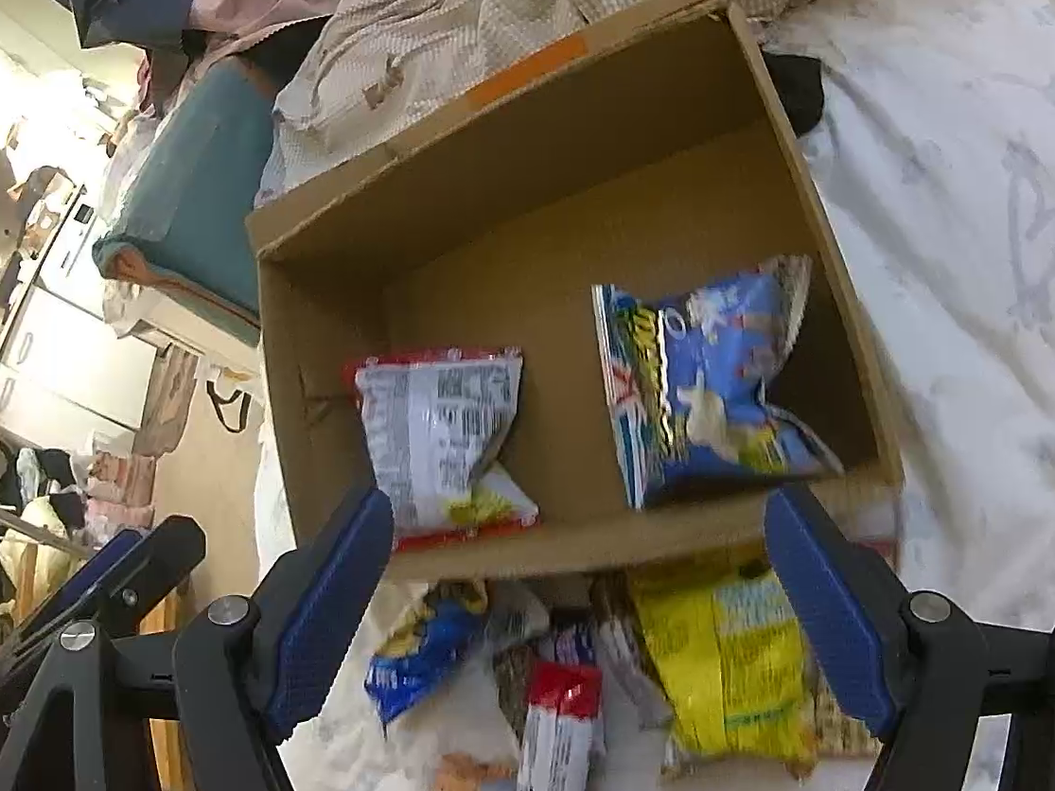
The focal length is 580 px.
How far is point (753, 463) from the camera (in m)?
0.211
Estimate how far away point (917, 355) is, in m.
0.225
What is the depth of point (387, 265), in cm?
34.5
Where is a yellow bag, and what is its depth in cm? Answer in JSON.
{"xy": [725, 641], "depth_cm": 18.7}
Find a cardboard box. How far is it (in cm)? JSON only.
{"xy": [636, 154], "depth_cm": 28.3}
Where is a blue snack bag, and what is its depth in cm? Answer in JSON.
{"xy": [688, 363], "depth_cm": 22.3}
